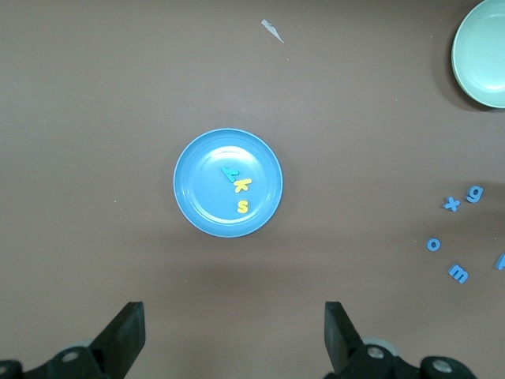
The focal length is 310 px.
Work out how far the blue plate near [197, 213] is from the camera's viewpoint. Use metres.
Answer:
0.567 metres or so.
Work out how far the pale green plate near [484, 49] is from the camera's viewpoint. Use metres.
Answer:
0.563 metres or so.
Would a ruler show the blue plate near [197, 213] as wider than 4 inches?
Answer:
yes
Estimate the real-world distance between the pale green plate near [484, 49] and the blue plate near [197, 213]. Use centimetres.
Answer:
Looks like 61.2 centimetres.
